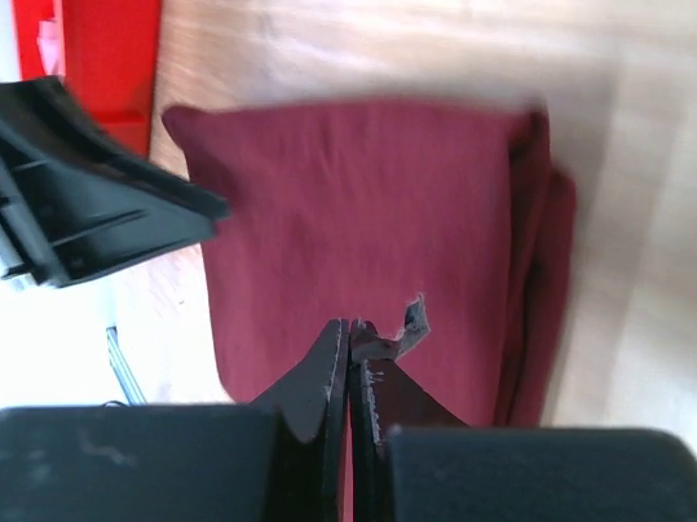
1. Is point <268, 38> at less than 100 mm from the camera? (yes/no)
no
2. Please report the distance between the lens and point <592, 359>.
approx. 158 mm
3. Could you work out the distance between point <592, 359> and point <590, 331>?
approx. 9 mm
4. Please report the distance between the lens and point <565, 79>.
approx. 150 mm
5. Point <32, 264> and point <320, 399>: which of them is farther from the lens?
point <32, 264>
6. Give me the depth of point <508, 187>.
approx. 158 mm
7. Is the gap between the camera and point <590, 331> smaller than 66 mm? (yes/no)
no
